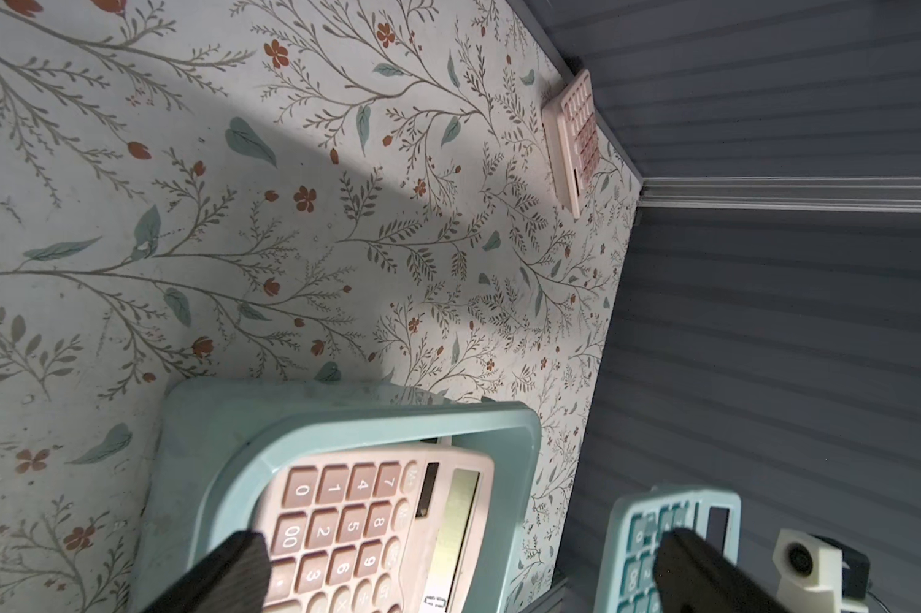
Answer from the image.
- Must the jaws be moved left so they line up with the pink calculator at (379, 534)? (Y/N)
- Y
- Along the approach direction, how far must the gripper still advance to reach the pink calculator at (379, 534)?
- The pink calculator at (379, 534): 0.089 m.
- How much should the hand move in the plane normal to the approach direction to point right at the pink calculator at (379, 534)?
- Shift 0.042 m left and 0.114 m down.
